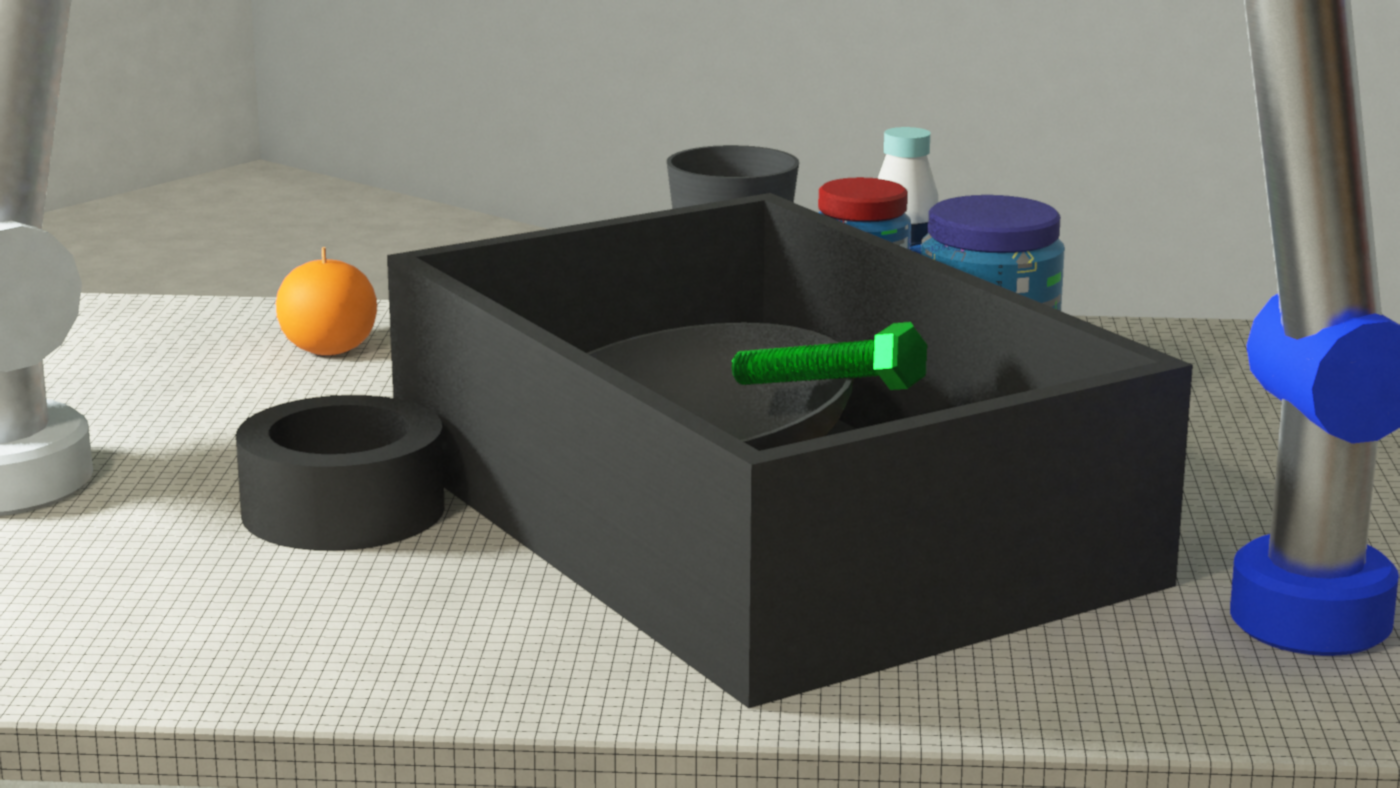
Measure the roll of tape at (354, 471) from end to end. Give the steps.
Physical size ≈ 10.8 cm
Edge pixels: (238, 478), (442, 467)
Size in pixels = √((442 - 238)² + (478 - 467)²) = 204 px
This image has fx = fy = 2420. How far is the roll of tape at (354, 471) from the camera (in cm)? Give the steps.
Distance from the camera = focal length · physical size / size in pixels = 2420 · 10.8 / 204 = 128.1 cm
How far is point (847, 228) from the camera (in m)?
1.425
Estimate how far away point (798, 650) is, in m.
1.113
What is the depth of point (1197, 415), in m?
1.474
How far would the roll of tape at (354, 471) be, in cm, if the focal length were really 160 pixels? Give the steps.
Distance from the camera = focal length · physical size / size in pixels = 160 · 10.8 / 204 = 8.5 cm
